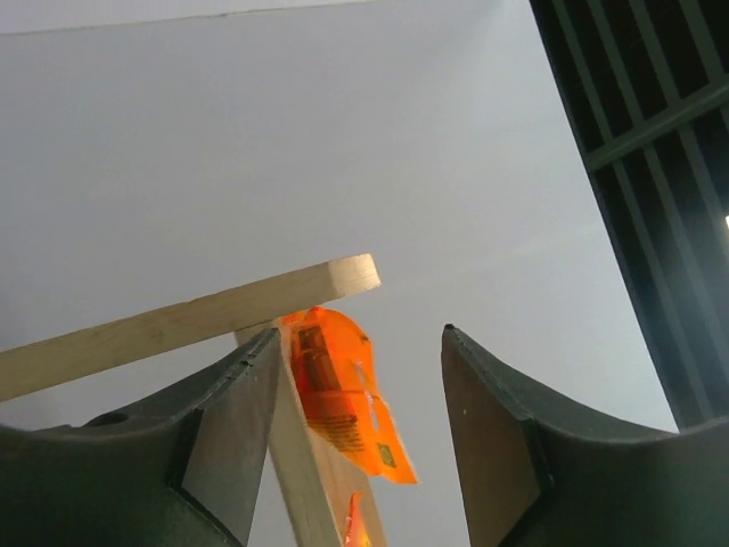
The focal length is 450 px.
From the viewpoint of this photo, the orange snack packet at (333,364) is 0.162 m away.
